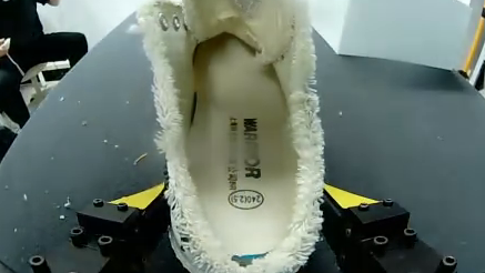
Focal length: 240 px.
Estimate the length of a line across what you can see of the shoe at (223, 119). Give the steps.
True size ~ 7.2 cm
Endpoints: (161, 129), (318, 106)
Size in the image = sqrt((318 - 161)**2 + (129 - 106)**2) = 159 px
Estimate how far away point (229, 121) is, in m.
0.14
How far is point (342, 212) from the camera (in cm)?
7.8
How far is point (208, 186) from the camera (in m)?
0.11
